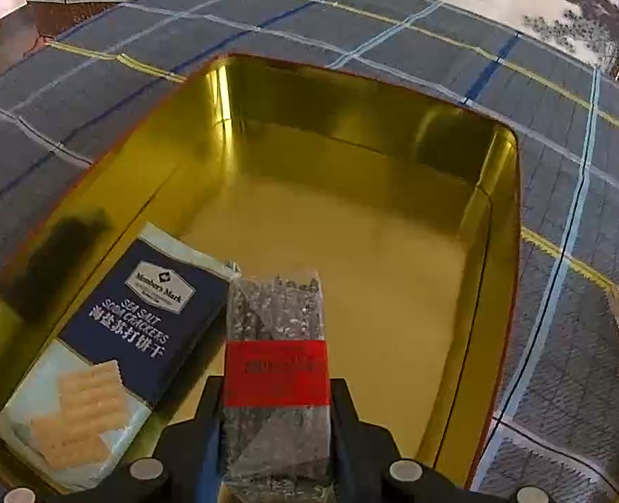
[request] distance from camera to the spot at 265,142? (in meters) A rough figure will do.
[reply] 0.25 m
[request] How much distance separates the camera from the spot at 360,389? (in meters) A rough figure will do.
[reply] 0.16 m
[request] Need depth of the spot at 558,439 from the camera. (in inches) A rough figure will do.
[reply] 6 in
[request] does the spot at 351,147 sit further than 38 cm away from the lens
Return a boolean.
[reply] false
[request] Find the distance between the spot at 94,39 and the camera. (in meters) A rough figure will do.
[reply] 0.37 m
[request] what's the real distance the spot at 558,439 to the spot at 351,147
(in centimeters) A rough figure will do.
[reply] 19 cm
